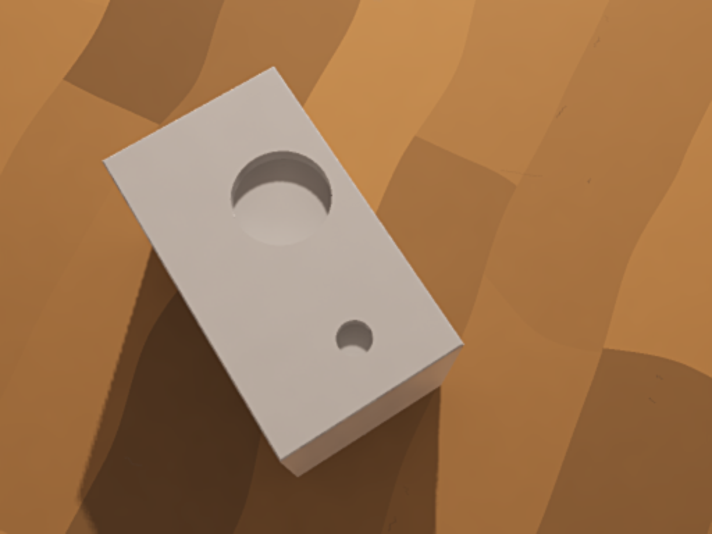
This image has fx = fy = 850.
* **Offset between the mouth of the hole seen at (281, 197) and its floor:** 0.2 in
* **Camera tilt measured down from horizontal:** 73°
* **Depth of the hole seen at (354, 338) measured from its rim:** 0.2 in
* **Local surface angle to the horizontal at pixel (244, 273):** 0°
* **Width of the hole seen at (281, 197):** 1.2 in
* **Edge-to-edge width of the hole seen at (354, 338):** 0.4 in
